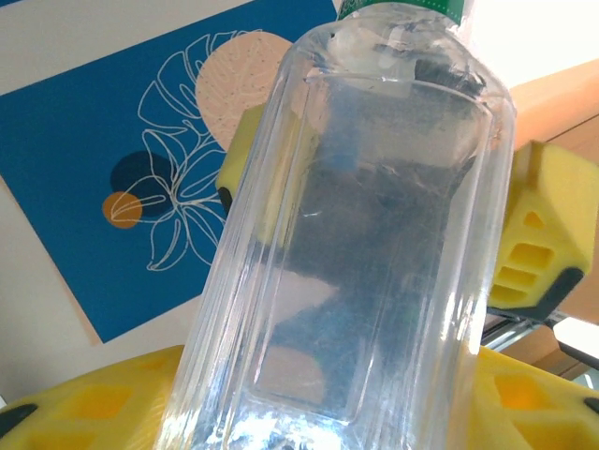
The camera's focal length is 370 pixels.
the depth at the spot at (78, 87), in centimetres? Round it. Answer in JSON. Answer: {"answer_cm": 57}
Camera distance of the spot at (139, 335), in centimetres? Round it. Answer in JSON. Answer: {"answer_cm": 63}
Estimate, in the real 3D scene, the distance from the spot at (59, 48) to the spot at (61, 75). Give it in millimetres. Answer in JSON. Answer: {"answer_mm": 40}
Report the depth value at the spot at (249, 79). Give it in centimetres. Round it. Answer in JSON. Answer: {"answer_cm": 63}
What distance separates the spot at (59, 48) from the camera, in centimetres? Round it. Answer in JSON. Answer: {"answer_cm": 56}
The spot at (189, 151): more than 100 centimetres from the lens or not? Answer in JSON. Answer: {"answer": false}
